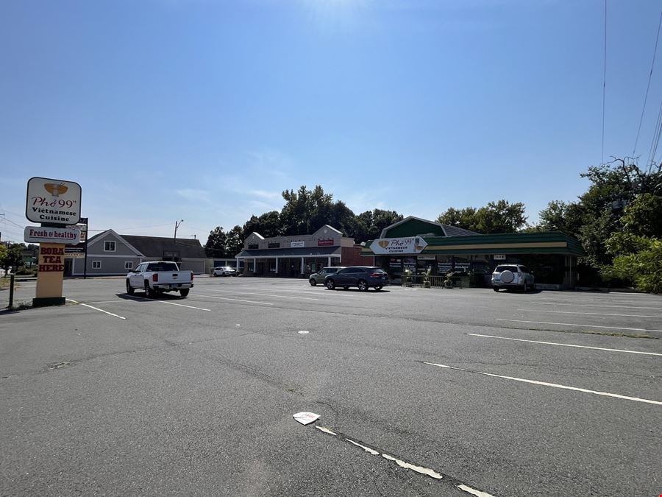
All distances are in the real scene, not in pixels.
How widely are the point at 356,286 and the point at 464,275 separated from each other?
1176 cm

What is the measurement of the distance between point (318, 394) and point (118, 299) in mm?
17973

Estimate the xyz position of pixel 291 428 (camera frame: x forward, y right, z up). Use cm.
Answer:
(387, -42, -192)

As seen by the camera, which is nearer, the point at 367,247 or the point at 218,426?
the point at 218,426

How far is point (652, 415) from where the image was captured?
4.20 metres

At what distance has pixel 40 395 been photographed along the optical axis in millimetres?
4957

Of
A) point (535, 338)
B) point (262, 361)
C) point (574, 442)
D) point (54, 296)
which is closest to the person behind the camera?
point (574, 442)

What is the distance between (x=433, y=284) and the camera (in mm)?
33219

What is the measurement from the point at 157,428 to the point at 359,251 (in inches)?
2045

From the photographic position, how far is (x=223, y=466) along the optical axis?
10.3 feet

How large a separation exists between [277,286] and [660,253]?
27.8 metres

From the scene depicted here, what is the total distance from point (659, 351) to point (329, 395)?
6.99m

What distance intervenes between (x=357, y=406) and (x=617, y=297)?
79.2 ft

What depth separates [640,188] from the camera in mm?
38250

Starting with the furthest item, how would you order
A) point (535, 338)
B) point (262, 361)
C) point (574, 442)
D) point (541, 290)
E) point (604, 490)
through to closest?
point (541, 290) > point (535, 338) > point (262, 361) > point (574, 442) > point (604, 490)

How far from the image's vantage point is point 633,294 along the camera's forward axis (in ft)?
79.9

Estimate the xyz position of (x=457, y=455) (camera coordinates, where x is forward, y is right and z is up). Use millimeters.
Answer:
(3279, 1150, -1874)

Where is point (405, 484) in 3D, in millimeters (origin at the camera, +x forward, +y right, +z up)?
(2861, 591, -1868)

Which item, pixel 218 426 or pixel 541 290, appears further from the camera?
pixel 541 290

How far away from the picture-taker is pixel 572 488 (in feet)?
9.21

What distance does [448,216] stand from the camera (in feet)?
230

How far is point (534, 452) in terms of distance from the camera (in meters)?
3.34
